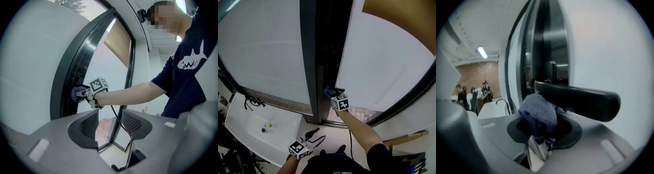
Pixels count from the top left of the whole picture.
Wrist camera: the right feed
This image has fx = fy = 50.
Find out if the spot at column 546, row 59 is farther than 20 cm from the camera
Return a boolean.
false
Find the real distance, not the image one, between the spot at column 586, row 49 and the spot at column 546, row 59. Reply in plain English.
~9.4 cm
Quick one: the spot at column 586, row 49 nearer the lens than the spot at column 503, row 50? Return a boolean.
true
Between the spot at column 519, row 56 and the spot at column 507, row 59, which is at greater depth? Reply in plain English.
That would be the spot at column 507, row 59.
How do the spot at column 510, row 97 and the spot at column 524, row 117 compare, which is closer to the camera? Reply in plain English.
The spot at column 524, row 117, I think.
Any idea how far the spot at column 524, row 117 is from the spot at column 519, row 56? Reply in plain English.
It's about 17.7 cm.
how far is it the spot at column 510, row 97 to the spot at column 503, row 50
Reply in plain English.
Around 223.5 cm, point to point.
